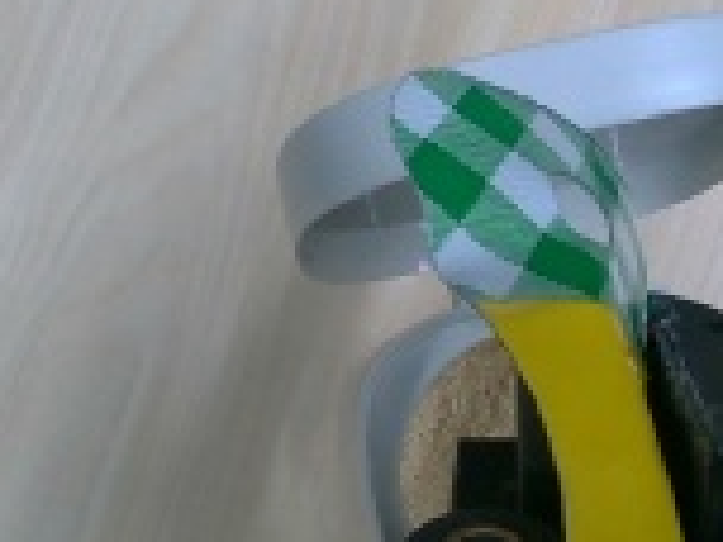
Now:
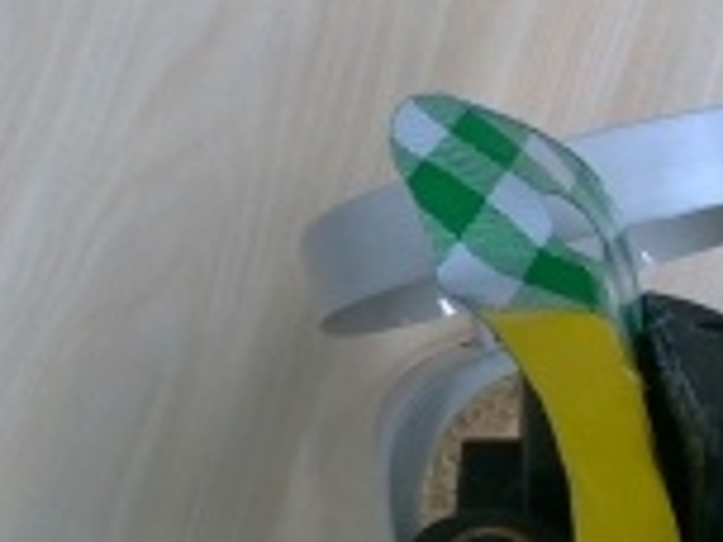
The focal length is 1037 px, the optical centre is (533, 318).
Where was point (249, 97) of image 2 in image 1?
[228, 90]
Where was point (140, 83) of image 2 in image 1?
[119, 75]
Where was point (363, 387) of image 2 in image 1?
[342, 378]
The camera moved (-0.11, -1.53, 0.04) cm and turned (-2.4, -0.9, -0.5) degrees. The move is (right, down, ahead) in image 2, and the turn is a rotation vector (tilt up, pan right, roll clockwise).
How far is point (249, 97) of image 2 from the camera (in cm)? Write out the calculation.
Same point in image 1: (228, 90)
Lens distortion: small
With the camera's turn undone = (228, 90) rotated by (2.4, 0.9, 0.5) degrees = (245, 43)
Shift in y = 43 − 97 = -54 px
Pixels from centre = 43 − 318 = -275 px
Depth = (focal length × move down − pixels from centre × move ahead) / shift = (1037 × (-1.53) − (-275) × 0.04) / (-54) = (-1586.61 − (-11)) / (-54) = -1575.61 / (-54) = 29.2 cm
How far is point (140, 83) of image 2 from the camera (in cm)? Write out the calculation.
Same point in image 1: (119, 75)
Lens distortion: small
With the camera's turn undone = (119, 75) rotated by (2.4, 0.9, 0.5) degrees = (136, 27)
Shift in y = 27 − 83 = -56 px
Pixels from centre = 27 − 318 = -291 px
Depth = (focal length × move down − pixels from centre × move ahead) / shift = (1037 × (-1.53) − (-291) × 0.04) / (-56) = (-1586.61 − (-11.64)) / (-56) = -1574.97 / (-56) = 28.1 cm
